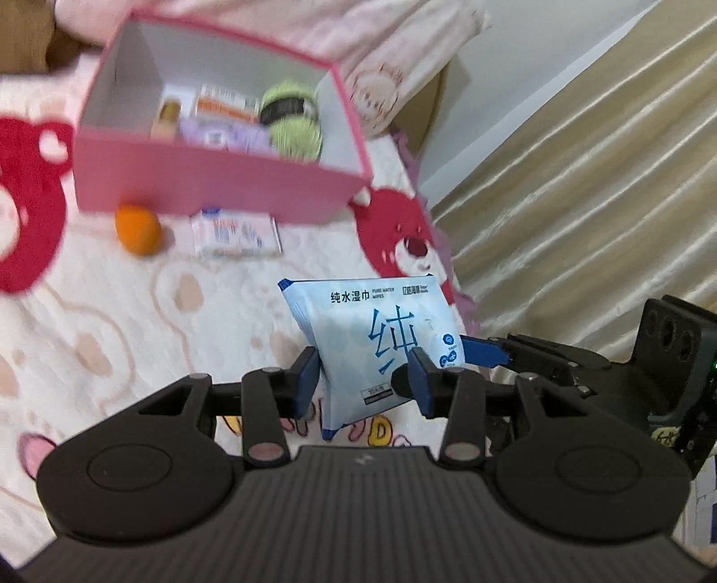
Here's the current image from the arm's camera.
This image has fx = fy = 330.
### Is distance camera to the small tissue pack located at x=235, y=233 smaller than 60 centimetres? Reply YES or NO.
YES

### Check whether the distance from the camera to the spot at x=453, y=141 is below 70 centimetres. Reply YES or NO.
NO

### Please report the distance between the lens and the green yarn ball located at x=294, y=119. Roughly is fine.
35 centimetres

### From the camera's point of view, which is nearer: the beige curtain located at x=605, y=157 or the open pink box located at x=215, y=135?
the open pink box

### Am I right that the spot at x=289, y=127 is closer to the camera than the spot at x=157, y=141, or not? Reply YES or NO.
NO

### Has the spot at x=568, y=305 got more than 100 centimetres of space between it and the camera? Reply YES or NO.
NO

